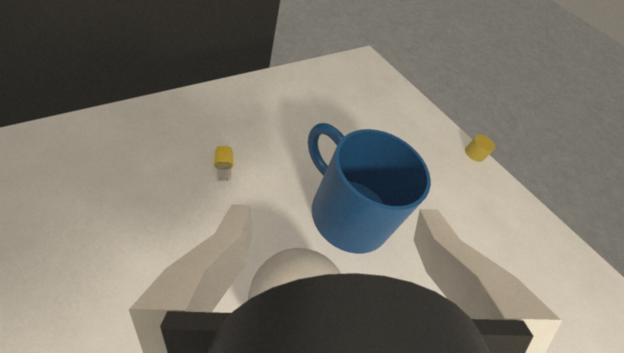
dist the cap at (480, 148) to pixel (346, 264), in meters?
0.227 m
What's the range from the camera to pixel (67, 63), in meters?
0.520 m
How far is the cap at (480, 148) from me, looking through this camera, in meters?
0.393 m
